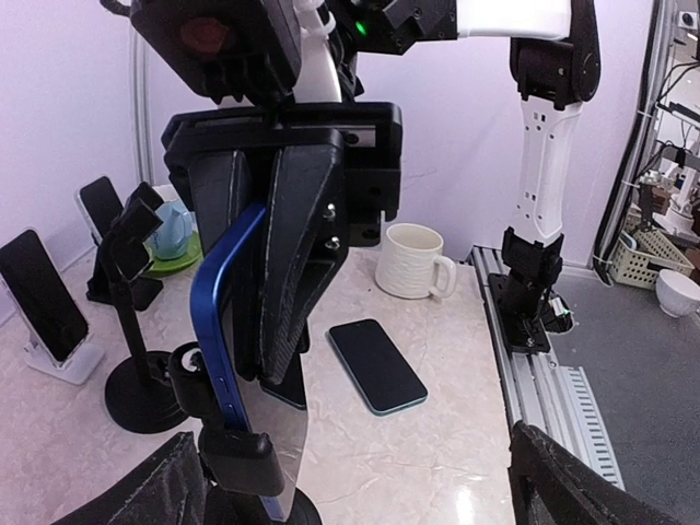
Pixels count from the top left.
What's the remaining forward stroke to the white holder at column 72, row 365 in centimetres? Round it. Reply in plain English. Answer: Around 22 cm to go.
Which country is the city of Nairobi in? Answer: Kenya
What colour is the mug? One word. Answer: White
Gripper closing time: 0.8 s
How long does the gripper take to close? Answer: 0.8 s
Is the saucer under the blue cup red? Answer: No, it's green
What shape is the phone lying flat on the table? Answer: Rectangular with rounded corners
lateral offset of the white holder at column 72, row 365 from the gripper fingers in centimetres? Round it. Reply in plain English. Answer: Estimate: 34 cm left.
